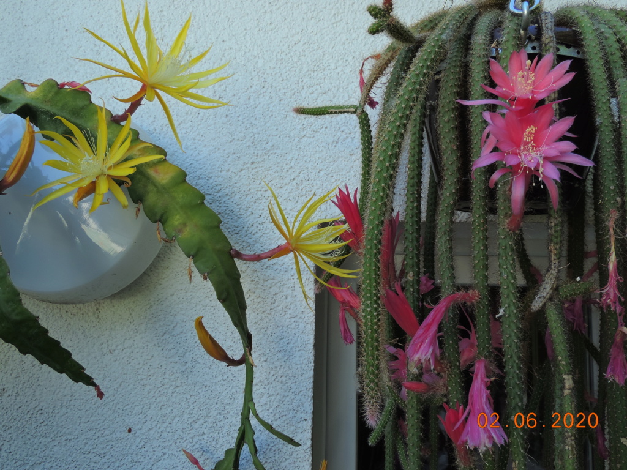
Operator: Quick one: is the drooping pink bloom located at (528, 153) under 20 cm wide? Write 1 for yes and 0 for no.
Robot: 1
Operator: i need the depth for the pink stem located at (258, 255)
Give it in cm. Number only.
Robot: 59.3
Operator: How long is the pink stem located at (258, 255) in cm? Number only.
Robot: 5.2
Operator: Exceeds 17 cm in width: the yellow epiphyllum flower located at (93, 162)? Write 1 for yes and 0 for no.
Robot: 0
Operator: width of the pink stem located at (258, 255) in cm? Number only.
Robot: 0.7
